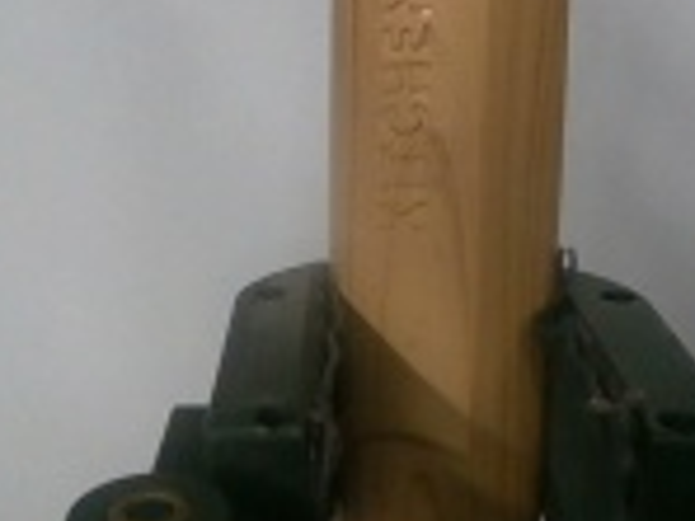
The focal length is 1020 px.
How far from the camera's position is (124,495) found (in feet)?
0.240

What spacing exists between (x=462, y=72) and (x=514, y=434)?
3.4 cm

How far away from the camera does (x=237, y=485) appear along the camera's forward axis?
0.075 meters

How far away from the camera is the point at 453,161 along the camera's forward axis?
9.4cm

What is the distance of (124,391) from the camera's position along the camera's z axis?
7.34 inches

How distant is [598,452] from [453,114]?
0.033 m

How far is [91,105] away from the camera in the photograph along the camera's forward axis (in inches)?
8.28

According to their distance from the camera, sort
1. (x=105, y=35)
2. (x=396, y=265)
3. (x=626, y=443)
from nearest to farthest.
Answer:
(x=626, y=443)
(x=396, y=265)
(x=105, y=35)

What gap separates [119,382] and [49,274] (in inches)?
1.08

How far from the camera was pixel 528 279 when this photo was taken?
0.097m

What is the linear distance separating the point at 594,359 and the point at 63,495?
0.403 ft

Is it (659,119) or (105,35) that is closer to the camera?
(659,119)

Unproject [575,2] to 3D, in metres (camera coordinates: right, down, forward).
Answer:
(0.043, -0.049, 0.198)

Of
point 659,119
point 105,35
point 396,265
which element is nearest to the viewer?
point 396,265

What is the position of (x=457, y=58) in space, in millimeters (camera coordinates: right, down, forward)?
(10, -18, 94)

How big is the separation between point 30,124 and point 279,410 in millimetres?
151

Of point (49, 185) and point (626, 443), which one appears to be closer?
point (626, 443)

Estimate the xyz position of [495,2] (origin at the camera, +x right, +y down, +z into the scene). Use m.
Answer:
(0.013, -0.023, 0.094)

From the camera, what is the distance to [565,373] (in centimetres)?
9.1

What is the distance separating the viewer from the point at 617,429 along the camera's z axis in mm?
78

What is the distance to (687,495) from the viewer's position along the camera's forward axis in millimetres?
73

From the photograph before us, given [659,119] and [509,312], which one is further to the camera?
[659,119]
